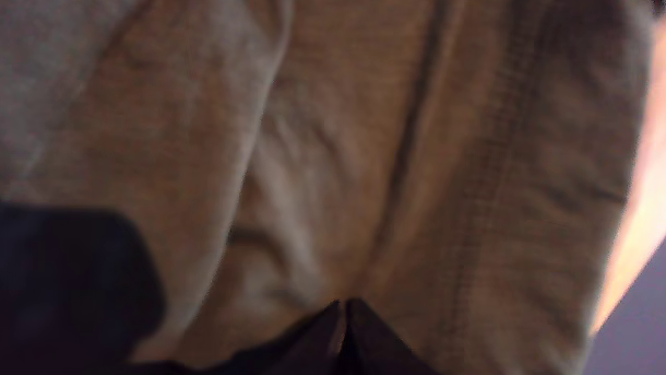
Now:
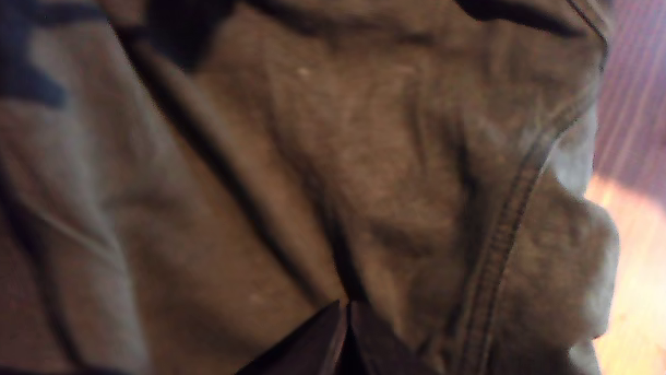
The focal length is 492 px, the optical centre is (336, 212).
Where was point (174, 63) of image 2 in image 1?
out of view
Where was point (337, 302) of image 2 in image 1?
on the gripper
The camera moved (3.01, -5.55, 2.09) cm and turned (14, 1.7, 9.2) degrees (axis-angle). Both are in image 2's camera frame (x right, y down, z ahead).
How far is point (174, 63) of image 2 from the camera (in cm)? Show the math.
Same point in image 1: out of view, so can't triangulate
Depth by eye ≈ 12.9 cm
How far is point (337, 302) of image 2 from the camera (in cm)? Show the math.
Same point in image 1: it moves with the camera, so can't triangulate
Depth by eye ≈ 12.9 cm
